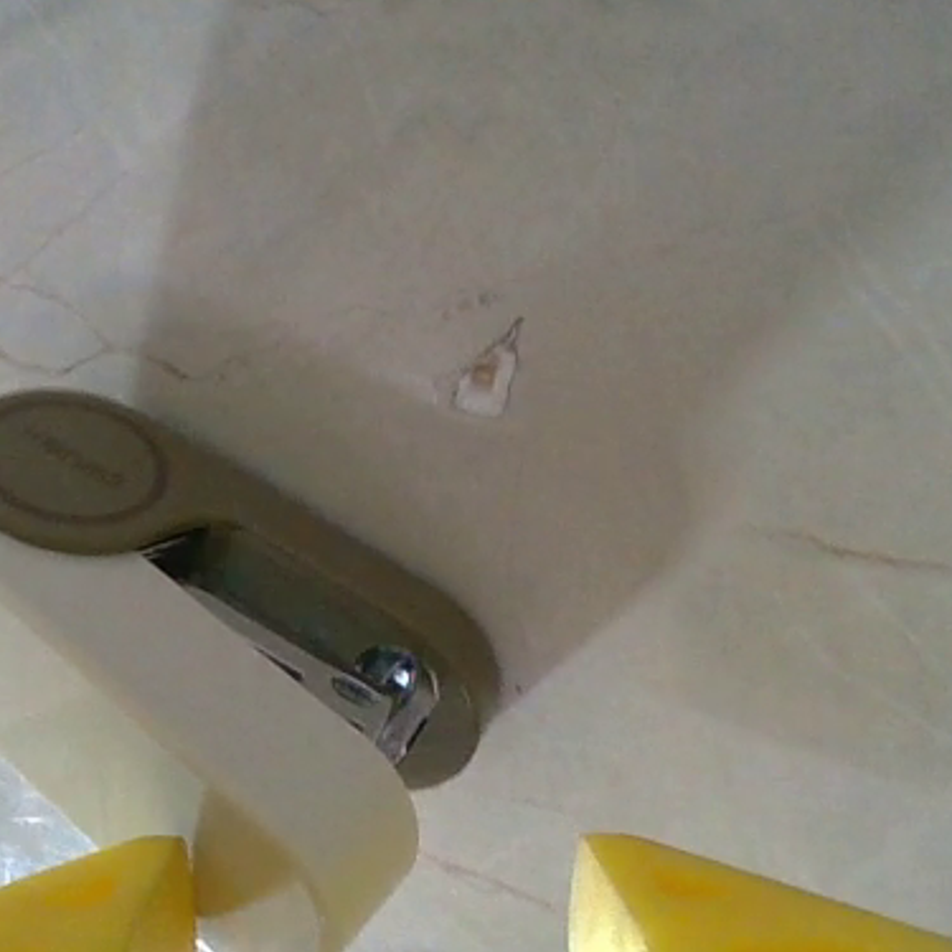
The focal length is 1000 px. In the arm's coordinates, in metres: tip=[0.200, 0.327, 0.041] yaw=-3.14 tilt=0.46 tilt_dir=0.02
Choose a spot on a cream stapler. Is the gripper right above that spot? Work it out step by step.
Cream stapler: at (151, 742)
Where the gripper would land: (380, 889)
Offset right in the picture: about -0.018 m
Offset up in the picture: about 0.016 m
Picture right, in the arm's axes = (cos(yaw), sin(yaw)) = (cos(-3.14), sin(-3.14)) = (-1.000, -0.002)
Picture up, in the arm's axes = (-sin(yaw), cos(yaw)) = (0.002, -1.000)
Move = offset right * picture right + offset up * picture up = -0.018 * (-1.000, -0.002) + 0.016 * (0.002, -1.000) = (0.018, -0.016) m
Goal = tip + move = (0.200, 0.327) + (0.018, -0.016) = (0.218, 0.311) m
Distance to move = sqrt(0.018^2 + (-0.016)^2) = 0.024 m
Lined up (within 0.02 m)? 0.024 >= 0.02, so no
